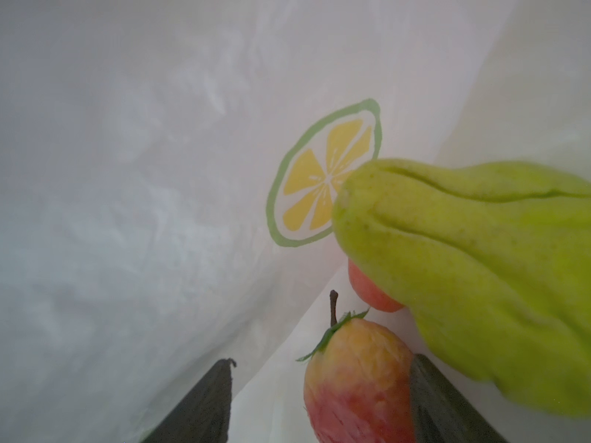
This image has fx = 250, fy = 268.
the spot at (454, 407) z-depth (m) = 0.063
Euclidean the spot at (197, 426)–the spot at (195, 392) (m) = 0.008
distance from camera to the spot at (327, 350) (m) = 0.109
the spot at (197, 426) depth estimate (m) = 0.068
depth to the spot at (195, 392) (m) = 0.073
